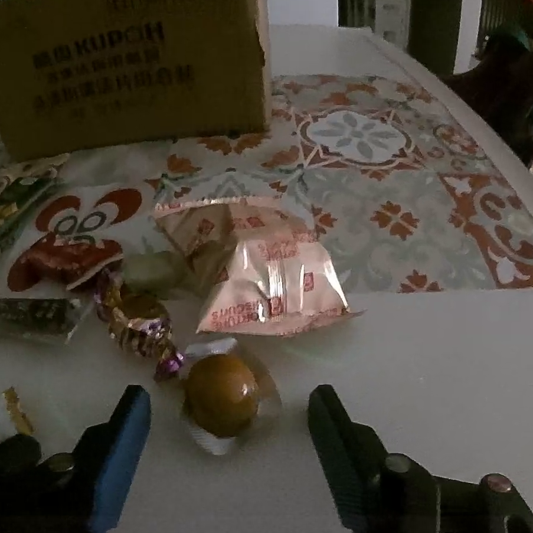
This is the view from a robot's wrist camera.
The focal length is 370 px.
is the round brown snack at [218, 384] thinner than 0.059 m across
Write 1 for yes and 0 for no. 1
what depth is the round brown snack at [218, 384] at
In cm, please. 11.6 cm
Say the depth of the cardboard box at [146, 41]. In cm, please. 18.8 cm
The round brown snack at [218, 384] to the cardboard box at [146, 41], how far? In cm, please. 21.0 cm
